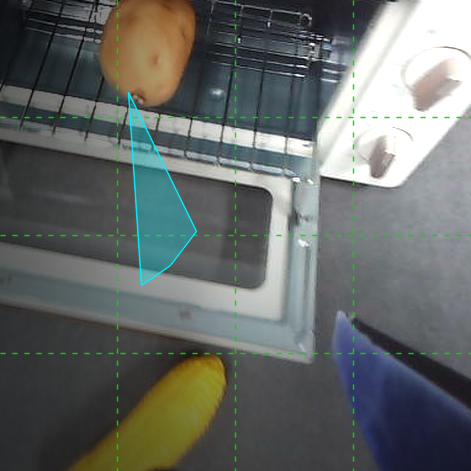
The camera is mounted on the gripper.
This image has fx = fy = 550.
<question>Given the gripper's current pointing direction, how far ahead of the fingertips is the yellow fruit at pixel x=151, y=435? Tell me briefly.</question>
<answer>14.5 centimeters forward.</answer>
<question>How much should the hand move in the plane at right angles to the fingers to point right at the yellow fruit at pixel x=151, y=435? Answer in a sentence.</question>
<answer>Move 0.2 centimeters left and 16.6 centimeters down to align with the yellow fruit at pixel x=151, y=435.</answer>
